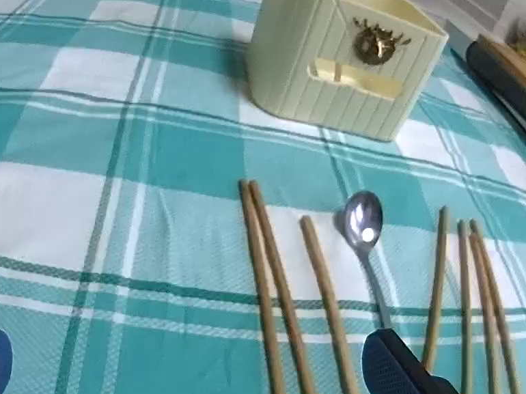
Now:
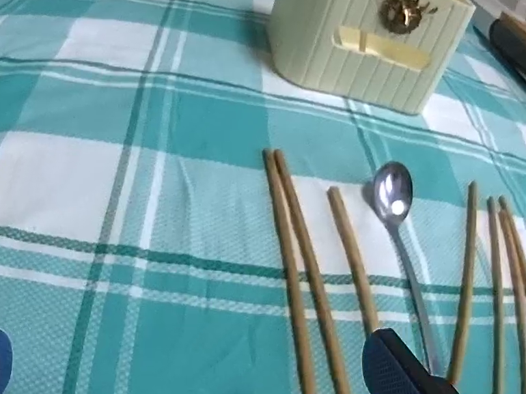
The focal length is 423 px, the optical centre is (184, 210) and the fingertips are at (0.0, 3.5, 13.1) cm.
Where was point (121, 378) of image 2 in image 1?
out of view
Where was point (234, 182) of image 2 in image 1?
[211, 213]
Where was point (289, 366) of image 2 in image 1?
[262, 386]
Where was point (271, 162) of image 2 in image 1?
[246, 192]
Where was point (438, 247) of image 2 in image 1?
[407, 271]
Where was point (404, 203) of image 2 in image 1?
[374, 231]
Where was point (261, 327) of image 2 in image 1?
[236, 350]
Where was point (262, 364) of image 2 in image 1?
[237, 385]
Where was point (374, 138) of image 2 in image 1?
[347, 166]
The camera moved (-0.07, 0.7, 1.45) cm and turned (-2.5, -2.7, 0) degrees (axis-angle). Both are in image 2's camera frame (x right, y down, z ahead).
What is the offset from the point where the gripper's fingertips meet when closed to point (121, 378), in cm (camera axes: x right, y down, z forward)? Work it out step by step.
Match in image 1: out of view, so can't triangulate
Estimated depth ~ 17.0 cm
Right of the camera ~ -2.7 cm
Down from the camera ~ 7.2 cm
Offset = (right, down, depth) - fingertips = (-2.7, 7.2, 17.0) - (0.0, 3.5, 13.1) = (-2.7, 3.7, 3.9) cm
Would closing now pinch that exact spot? no
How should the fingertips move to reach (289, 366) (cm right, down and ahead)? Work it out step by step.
Match in image 1: (262, 386)
Lens distortion: too large to triangulate
Estimated depth ~ 18.5 cm
Right of the camera ~ 4.9 cm
Down from the camera ~ 7.3 cm
Offset = (right, down, depth) - fingertips = (4.9, 7.3, 18.5) - (0.0, 3.5, 13.1) = (4.9, 3.8, 5.4) cm
Would closing now pinch that exact spot? no
